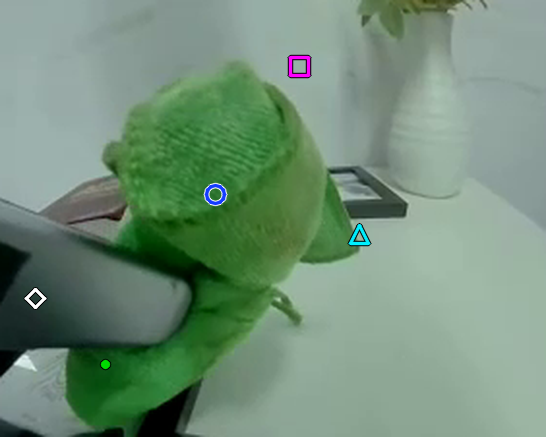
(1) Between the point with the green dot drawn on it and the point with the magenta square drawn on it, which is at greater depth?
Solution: The point with the magenta square drawn on it, it's more distant.
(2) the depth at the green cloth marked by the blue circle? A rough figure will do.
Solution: Somewhere near 58 mm.
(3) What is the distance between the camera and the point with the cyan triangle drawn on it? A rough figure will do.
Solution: Close to 286 mm.
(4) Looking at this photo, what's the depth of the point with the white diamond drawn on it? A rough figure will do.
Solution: About 44 mm from the camera.
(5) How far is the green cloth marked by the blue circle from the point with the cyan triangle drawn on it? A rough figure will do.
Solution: 245 mm
